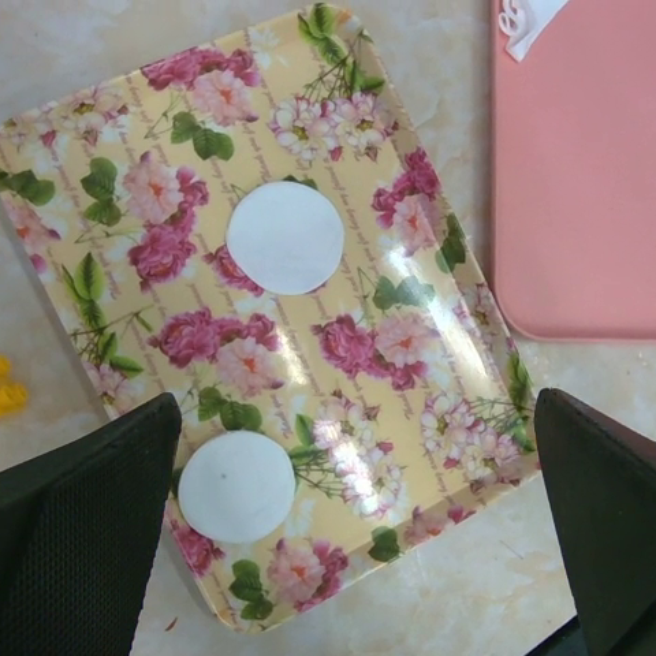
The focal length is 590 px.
Question: To sit in the horizontal centre of the image, should the pink board at pixel 651,99 move right or left?
Answer: left

Question: The floral tray at pixel 369,369 doesn't move. Which direction in the frame, up or down, does the pink board at pixel 651,99 have to travel to reach it?
Answer: down

Question: Which side of the pink board at pixel 651,99 is the floral tray at pixel 369,369 on in the image, left or right?
Answer: left

